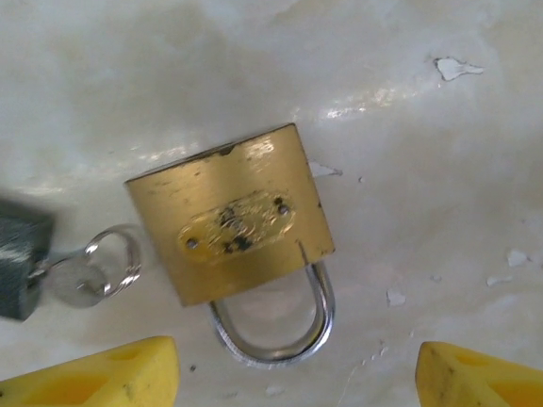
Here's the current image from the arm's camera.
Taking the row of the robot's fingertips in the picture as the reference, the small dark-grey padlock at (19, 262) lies above it.
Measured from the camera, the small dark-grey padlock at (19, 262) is 9.7 cm away.
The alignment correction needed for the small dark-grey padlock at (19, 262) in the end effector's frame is 7.4 cm to the left and 2.0 cm up.
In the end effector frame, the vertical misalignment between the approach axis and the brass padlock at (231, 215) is 3.0 cm up.
